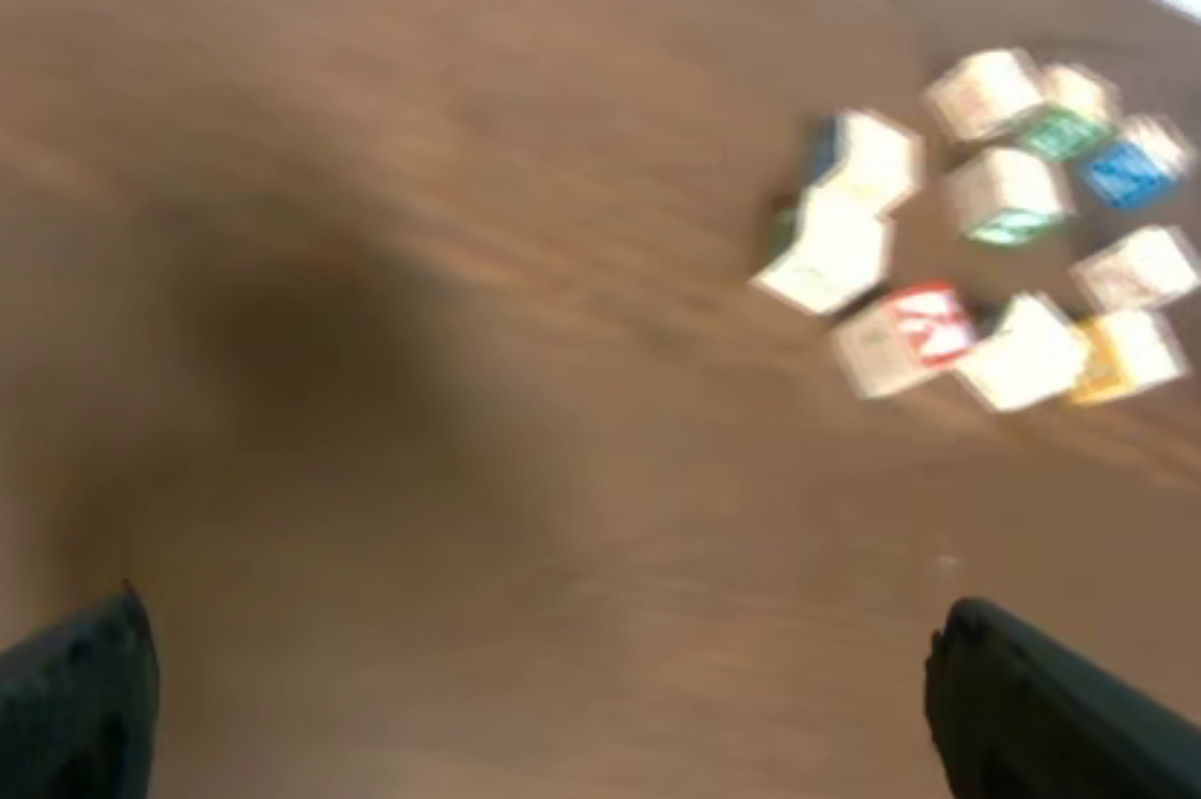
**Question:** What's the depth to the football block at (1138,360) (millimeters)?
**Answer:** It's roughly 380 millimeters from the lens.

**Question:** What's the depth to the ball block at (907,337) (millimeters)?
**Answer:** It's roughly 332 millimeters from the lens.

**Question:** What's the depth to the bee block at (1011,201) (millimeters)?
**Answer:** It's roughly 392 millimeters from the lens.

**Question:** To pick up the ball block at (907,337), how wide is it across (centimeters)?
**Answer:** 3.2 centimeters, roughly.

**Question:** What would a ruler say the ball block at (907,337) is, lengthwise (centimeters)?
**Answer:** That's around 4.7 centimeters.

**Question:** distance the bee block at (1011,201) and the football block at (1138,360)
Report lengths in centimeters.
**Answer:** Looks like 8.2 centimeters.

